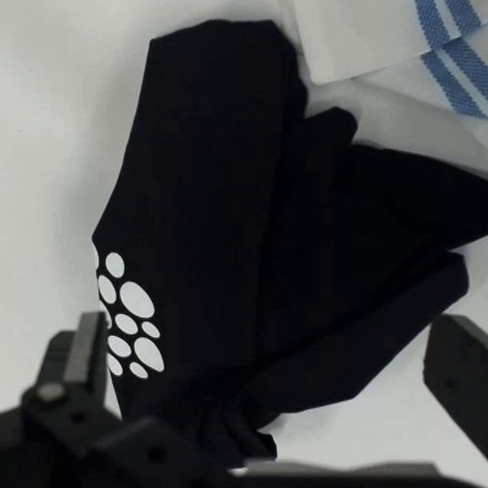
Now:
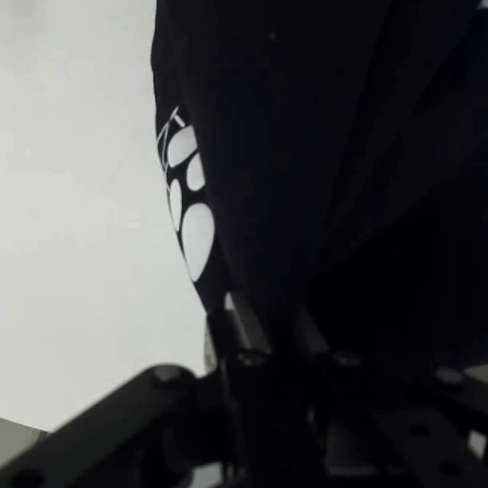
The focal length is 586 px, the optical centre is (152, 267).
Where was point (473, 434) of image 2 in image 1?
on the gripper
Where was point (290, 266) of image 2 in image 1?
moved
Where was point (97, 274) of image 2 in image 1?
out of view
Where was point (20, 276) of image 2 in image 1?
out of view
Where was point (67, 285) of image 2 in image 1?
out of view
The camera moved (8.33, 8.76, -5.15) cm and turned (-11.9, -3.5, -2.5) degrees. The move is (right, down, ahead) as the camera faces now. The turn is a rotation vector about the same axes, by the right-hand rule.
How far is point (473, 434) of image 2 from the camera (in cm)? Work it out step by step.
Same point in image 1: it moves with the camera, so can't triangulate
Depth ≈ 11.5 cm
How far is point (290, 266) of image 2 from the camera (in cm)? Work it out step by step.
Same point in image 1: it moved, so can't triangulate
Depth ≈ 15.4 cm
